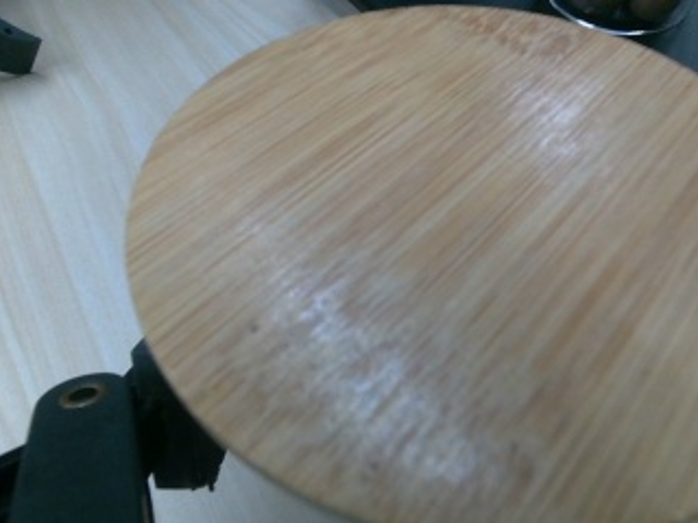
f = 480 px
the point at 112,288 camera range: 163 millimetres
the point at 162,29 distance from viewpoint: 244 millimetres
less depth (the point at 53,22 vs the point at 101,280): the point at 101,280
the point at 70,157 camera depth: 200 millimetres
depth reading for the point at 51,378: 148 millimetres
